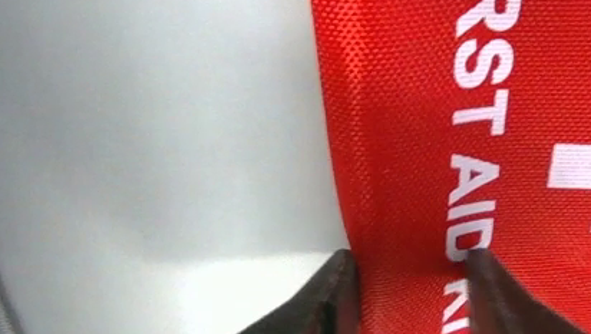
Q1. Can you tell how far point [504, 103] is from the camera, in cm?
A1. 13.0 centimeters

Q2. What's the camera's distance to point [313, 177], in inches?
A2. 6.1 inches

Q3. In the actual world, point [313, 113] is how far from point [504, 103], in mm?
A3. 43 millimeters

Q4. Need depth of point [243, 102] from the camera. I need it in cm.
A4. 14.3 centimeters

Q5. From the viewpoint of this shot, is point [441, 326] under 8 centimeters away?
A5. Nope

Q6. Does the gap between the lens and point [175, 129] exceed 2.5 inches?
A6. Yep

